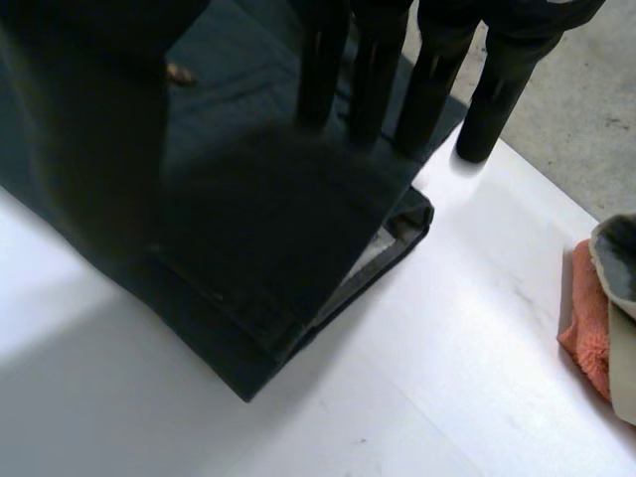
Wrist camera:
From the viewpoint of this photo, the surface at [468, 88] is 60.2 centimetres away.
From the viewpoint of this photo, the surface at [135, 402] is 11.6 centimetres away.
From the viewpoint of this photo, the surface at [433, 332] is 20.6 centimetres away.
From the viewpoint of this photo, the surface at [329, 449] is 13.6 centimetres away.
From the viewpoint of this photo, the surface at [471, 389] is 19.3 centimetres away.
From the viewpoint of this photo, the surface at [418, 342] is 19.6 centimetres away.
